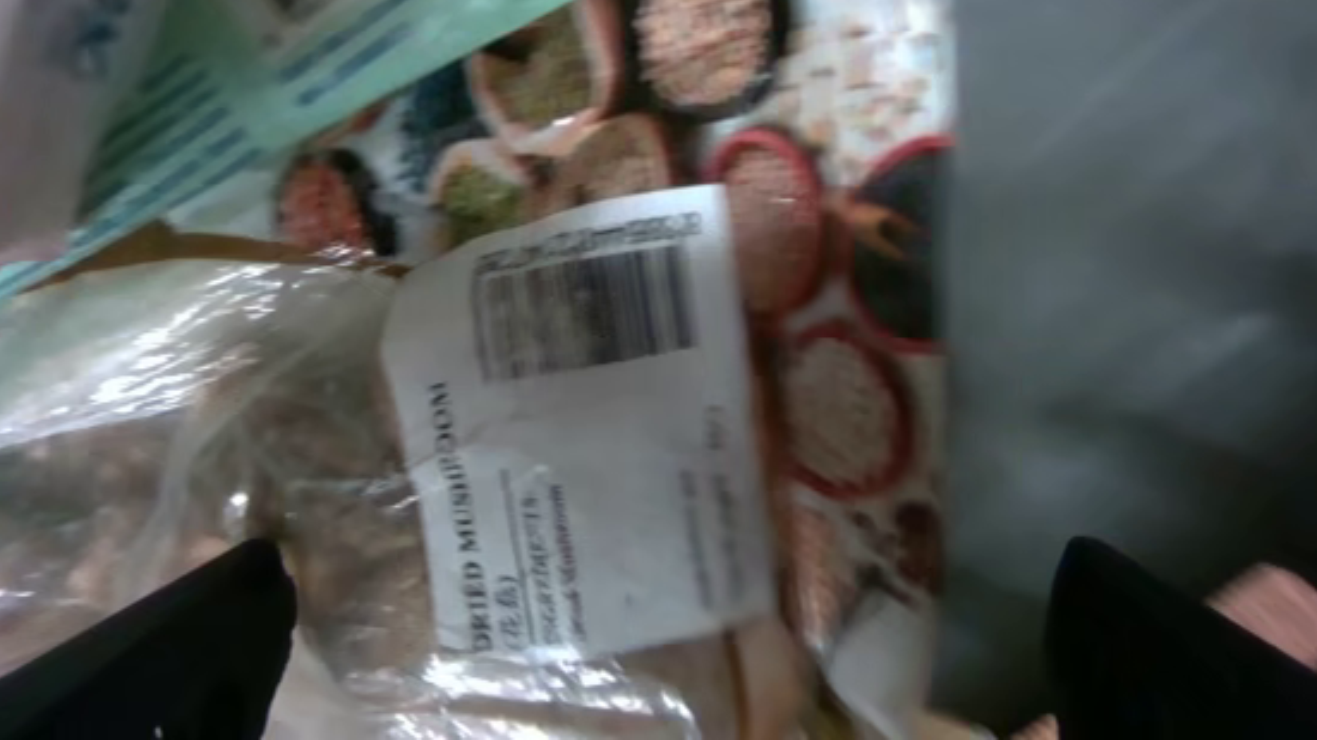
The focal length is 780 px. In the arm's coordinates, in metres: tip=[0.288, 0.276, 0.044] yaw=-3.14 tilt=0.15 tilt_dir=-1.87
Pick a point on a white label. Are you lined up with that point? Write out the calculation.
White label: at (580, 429)
Going straight down, the gripper lands at: (619, 586)
Offset right in the picture ≈ -0.004 m
Offset up in the picture ≈ 0.020 m
Picture right, in the arm's axes = (cos(yaw), sin(yaw)) = (cos(-3.14), sin(-3.14)) = (-1.000, -0.002)
Picture up, in the arm's axes = (-sin(yaw), cos(yaw)) = (0.002, -1.000)
Move = offset right · picture right + offset up · picture up = -0.004 · (-1.000, -0.002) + 0.020 · (0.002, -1.000) = (0.004, -0.020) m
New position = tip + move = (0.288, 0.276) + (0.004, -0.020) = (0.292, 0.256) m
Length of the move = √(0.004² + (-0.020)²) = 0.02040 m
Lined up (within 0.02 m)? 0.02040 ≥ 0.02, so no
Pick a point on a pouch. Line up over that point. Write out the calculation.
Pouch: at (841, 238)
Going straight down, the gripper lands at: (619, 586)
Offset right in the picture ≈ 0.026 m
Offset up in the picture ≈ 0.042 m
Picture right, in the arm's axes = (cos(yaw), sin(yaw)) = (cos(-3.14), sin(-3.14)) = (-1.000, -0.002)
Picture up, in the arm's axes = (-sin(yaw), cos(yaw)) = (0.002, -1.000)
Move = offset right · picture right + offset up · picture up = 0.026 · (-1.000, -0.002) + 0.042 · (0.002, -1.000) = (-0.026, -0.042) m
New position = tip + move = (0.288, 0.276) + (-0.026, -0.042) = (0.262, 0.234) m
Length of the move = √((-0.026)² + (-0.042)²) = 0.049 m
Lined up before moving (within 0.02 m)? 0.049 ≥ 0.02, so no
